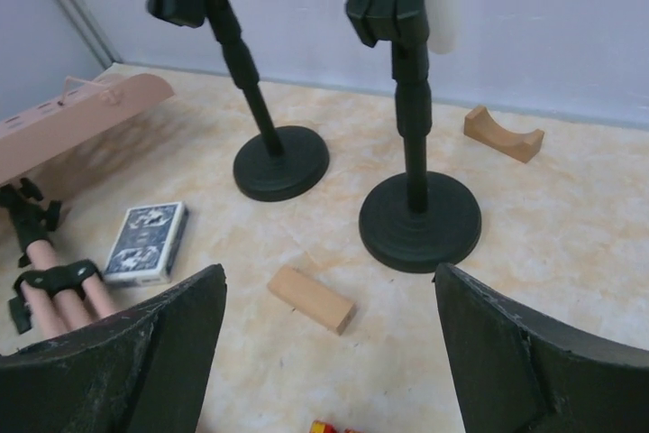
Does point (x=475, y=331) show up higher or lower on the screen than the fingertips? Lower.
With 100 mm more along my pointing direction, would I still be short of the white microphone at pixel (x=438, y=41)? Yep.
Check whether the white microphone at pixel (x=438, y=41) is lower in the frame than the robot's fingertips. Nope.
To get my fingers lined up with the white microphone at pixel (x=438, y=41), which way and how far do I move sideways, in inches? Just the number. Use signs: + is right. +2.8
